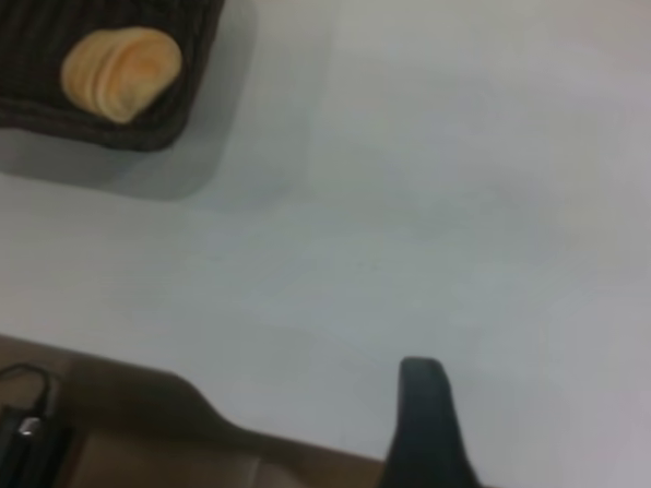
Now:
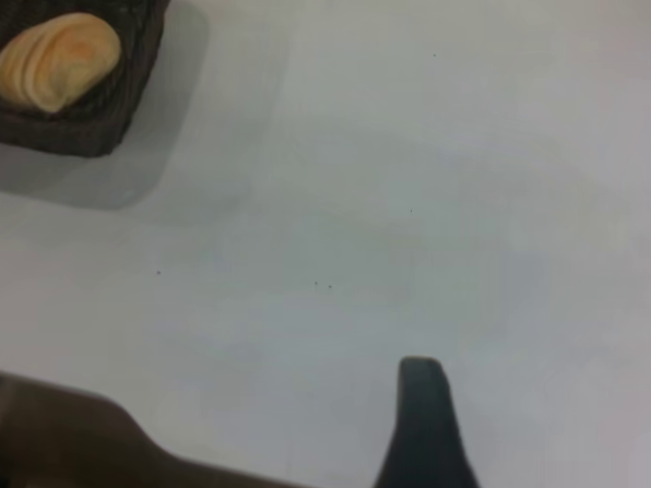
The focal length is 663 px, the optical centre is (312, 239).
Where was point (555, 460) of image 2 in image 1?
[587, 433]
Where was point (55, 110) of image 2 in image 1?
[124, 121]
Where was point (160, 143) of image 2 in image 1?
[215, 135]
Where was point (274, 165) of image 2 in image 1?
[322, 155]
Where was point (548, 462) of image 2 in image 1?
[581, 435]
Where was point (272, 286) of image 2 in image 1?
[322, 272]
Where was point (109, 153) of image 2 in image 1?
[169, 146]
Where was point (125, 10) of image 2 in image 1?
[177, 4]
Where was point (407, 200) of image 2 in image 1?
[450, 187]
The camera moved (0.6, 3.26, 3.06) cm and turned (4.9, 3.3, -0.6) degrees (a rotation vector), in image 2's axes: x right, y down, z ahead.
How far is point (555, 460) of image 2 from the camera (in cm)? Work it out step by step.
Same point in image 1: (587, 433)
Lens distortion: small
Without the rotation = (587, 433) rotated by (-4.9, -3.3, 0.6) degrees = (548, 494)
Shift in y = 494 − 460 = 34 px
Pixels from centre = 494 − 239 = 255 px
Depth = (focal length × move down − pixels from centre × move ahead) ÷ shift = (663 × 3.26 − 255 × 3.06) ÷ 34 = (2161.38 − 780.3) ÷ 34 = 1381.08 ÷ 34 = 40.6 cm
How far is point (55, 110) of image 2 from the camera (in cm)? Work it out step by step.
Same point in image 1: (124, 121)
Lens distortion: small
Without the rotation = (124, 121) rotated by (-4.9, -3.3, 0.6) degrees = (85, 175)
Shift in y = 175 − 110 = 65 px
Pixels from centre = 175 − 239 = -64 px
Depth = (focal length × move down − pixels from centre × move ahead) ÷ shift = (663 × 3.26 − (-64) × 3.06) ÷ 65 = (2161.38 − (-195.84)) ÷ 65 = 2357.22 ÷ 65 = 36.3 cm
